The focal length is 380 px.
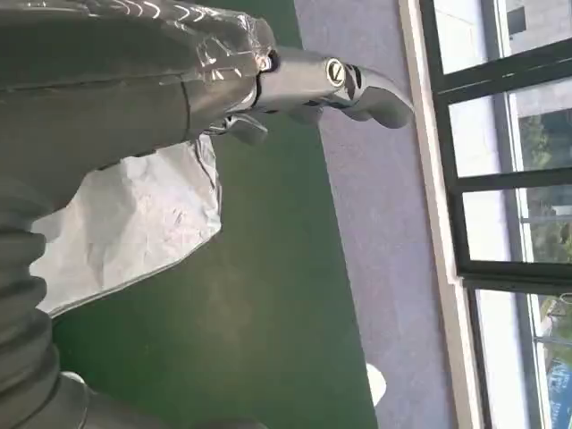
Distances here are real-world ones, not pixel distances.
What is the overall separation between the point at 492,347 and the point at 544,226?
0.915 metres

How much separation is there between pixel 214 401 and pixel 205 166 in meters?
0.299

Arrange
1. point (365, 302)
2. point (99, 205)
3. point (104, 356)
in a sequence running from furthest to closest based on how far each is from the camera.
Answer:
1. point (365, 302)
2. point (104, 356)
3. point (99, 205)

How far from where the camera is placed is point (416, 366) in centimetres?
213.4

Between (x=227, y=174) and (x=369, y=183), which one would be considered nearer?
(x=227, y=174)

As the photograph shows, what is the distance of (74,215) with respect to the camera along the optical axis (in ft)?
0.784

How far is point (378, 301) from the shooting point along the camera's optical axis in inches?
75.02

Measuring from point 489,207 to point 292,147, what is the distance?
7.277 ft

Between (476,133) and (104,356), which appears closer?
(104,356)

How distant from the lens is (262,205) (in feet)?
1.724

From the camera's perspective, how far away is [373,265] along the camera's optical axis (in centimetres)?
188.9

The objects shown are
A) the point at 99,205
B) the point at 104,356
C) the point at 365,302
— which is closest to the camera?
the point at 99,205

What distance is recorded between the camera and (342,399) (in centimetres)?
62.4

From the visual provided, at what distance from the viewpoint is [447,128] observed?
235.7 centimetres

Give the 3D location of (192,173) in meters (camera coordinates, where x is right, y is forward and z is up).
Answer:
(-0.068, 0.286, 0.030)

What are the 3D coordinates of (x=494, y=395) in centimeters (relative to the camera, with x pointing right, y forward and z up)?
(144.3, 253.5, -125.2)

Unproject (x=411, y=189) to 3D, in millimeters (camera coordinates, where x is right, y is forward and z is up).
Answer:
(739, 2208, 150)

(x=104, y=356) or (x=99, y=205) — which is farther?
(x=104, y=356)

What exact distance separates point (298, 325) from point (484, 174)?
2.198 metres

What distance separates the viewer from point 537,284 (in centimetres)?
215.8

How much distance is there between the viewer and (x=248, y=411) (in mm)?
486

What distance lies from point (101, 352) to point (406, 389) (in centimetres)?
204.1

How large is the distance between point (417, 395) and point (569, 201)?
1.406 meters
